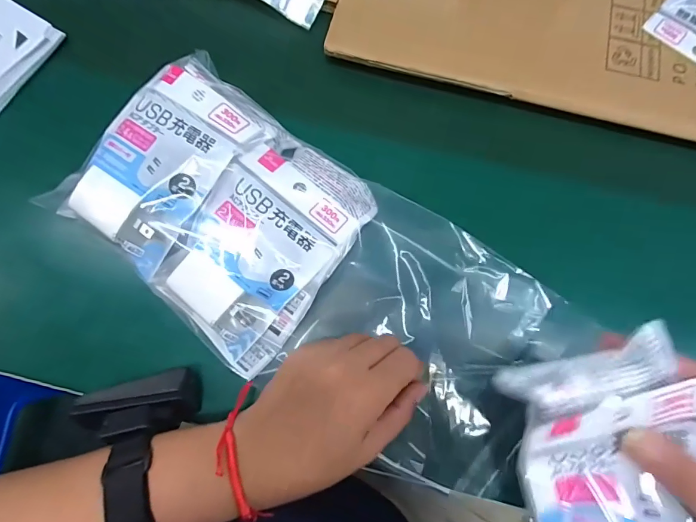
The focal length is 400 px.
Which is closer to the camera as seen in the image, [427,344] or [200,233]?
[200,233]

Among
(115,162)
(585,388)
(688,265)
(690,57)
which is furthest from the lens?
(688,265)

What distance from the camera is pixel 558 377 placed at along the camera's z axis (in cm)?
20.8

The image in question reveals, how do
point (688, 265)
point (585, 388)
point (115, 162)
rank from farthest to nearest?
point (688, 265) > point (115, 162) > point (585, 388)

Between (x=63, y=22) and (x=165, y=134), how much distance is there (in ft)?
0.652

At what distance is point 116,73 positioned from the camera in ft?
1.341

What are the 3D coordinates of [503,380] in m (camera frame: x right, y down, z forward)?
(0.085, 0.065, 0.218)

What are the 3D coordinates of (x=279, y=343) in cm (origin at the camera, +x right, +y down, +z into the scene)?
(-5.1, 6.1, 30.0)

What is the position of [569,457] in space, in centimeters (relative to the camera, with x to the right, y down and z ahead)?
(12.0, 10.6, 21.5)

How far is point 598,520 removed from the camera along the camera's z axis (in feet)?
0.685

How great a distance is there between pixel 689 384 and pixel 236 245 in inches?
10.60

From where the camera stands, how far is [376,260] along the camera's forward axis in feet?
1.146

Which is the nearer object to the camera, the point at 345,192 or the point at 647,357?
the point at 647,357

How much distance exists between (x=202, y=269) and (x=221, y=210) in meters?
0.043

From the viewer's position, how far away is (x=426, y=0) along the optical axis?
0.363 metres

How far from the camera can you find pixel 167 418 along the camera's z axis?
26.3cm

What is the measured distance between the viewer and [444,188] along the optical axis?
0.417 metres

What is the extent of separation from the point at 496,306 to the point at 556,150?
0.187 meters

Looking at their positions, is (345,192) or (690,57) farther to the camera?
(690,57)

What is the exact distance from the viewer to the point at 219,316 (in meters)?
0.276

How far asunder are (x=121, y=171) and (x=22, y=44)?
197mm

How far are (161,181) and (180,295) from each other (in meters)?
0.078

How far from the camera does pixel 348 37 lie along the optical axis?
0.345 m
